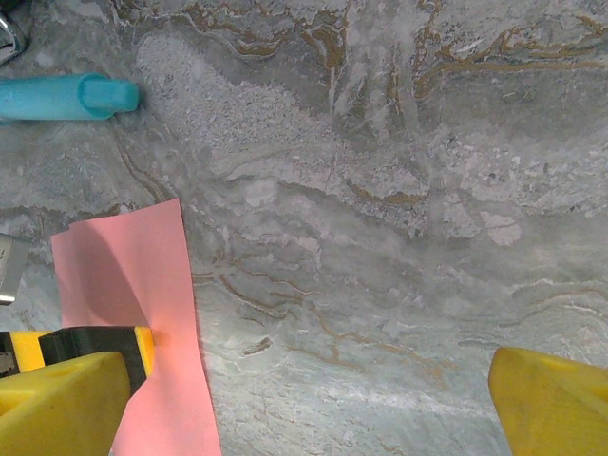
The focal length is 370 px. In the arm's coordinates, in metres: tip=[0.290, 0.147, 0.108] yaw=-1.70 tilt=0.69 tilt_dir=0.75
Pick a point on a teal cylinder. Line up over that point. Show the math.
Teal cylinder: pixel (67, 97)
Going straight down, the gripper lands at: (416, 299)
Offset right in the image ≈ -0.230 m
Offset up in the image ≈ 0.126 m
Image right, in the arm's axes = (cos(yaw), sin(yaw)) = (cos(-1.70), sin(-1.70)) = (-0.129, -0.992)
Image up, in the arm's axes = (-sin(yaw), cos(yaw)) = (0.992, -0.129)
Move = offset right × image right + offset up × image up = -0.230 × (-0.129, -0.992) + 0.126 × (0.992, -0.129) = (0.155, 0.212) m
Target = tip + move = (0.290, 0.147) + (0.155, 0.212) = (0.445, 0.359) m
Distance to move = √(0.155² + 0.212²) = 0.263 m
Lined up before the move (within 0.02 m)? 0.263 ≥ 0.02, so no
